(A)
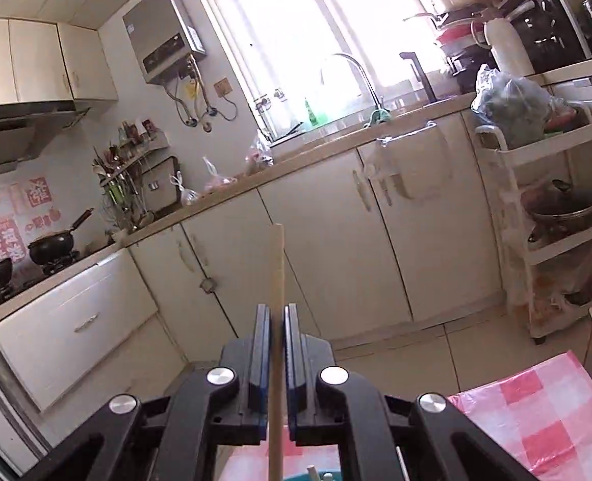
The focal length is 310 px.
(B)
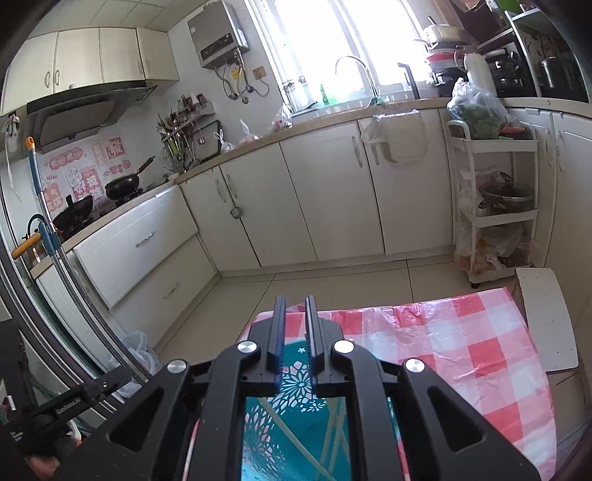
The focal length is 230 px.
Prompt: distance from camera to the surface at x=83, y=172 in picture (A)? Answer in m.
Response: around 1.703 m

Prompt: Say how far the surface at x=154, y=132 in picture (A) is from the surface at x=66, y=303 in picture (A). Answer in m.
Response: around 1.120 m

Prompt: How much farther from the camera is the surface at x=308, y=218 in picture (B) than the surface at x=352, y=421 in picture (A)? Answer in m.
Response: 1.075 m

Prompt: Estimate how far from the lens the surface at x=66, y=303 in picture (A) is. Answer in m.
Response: around 0.914 m

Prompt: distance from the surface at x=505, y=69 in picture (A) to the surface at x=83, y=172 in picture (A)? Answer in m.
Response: around 2.343 m

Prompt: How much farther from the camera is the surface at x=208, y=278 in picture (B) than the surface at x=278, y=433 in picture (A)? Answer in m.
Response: 1.363 m

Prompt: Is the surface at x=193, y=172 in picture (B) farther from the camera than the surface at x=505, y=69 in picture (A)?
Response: yes

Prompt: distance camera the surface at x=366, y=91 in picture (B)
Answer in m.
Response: around 1.197 m

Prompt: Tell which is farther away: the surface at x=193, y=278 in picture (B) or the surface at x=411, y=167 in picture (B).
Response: the surface at x=193, y=278 in picture (B)

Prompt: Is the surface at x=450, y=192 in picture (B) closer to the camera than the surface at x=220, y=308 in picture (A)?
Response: yes

